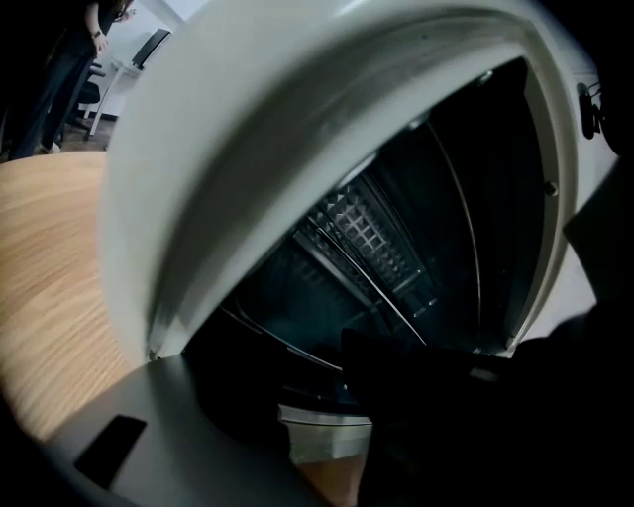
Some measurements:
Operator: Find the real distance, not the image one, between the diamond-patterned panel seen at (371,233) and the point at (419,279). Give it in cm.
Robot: Roughly 17 cm.
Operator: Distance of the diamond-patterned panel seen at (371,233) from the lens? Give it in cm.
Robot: The camera is 28 cm from the diamond-patterned panel seen at (371,233).
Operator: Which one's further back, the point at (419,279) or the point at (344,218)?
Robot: The point at (419,279) is further.
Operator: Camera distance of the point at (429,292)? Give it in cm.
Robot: It's about 28 cm away.
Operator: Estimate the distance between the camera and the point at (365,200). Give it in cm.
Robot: Around 25 cm.
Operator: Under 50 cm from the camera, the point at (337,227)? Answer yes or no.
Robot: yes
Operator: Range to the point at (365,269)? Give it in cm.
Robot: It's about 30 cm away.
